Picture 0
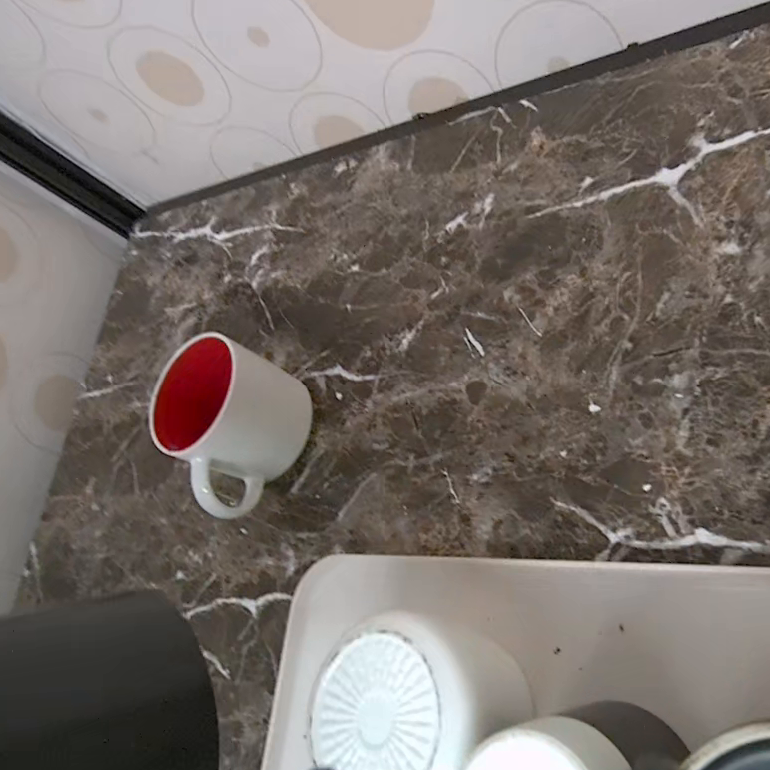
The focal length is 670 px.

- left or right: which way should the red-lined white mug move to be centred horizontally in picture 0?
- right
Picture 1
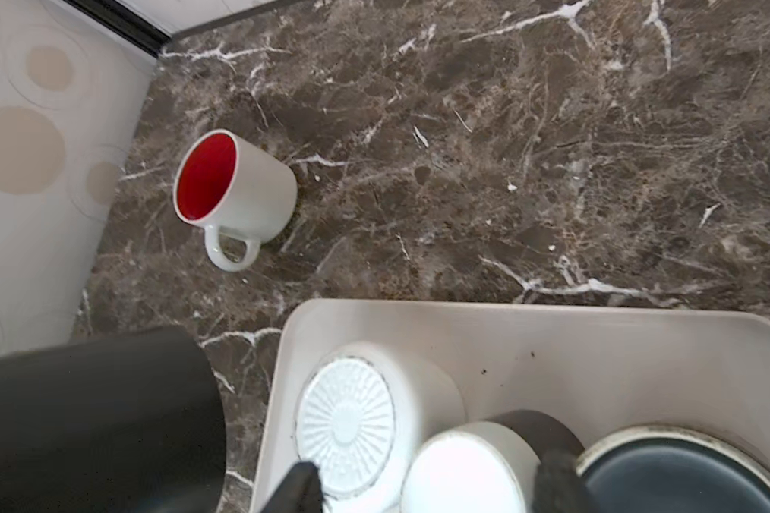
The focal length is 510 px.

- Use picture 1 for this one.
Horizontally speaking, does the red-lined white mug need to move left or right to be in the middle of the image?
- right
